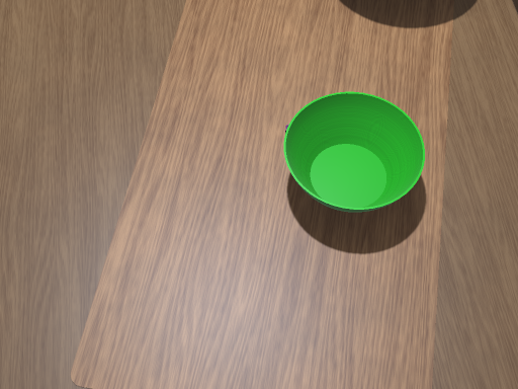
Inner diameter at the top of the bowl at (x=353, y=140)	122 mm
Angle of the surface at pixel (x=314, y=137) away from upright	31°
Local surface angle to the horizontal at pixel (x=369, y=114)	63°
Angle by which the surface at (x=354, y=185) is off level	0°
